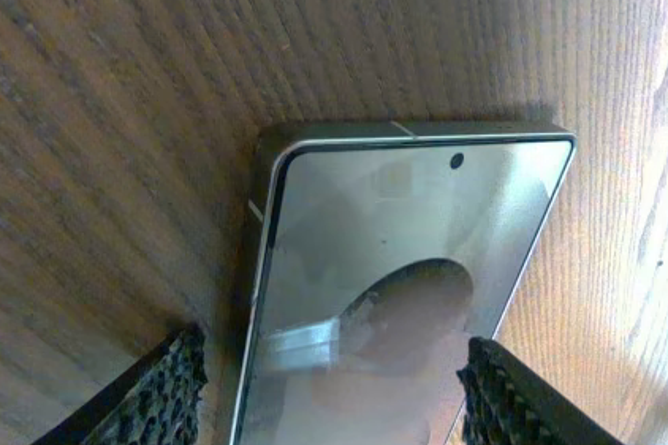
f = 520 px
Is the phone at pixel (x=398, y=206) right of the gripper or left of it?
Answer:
right
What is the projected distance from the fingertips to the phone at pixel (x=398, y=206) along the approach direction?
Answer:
1.8 cm
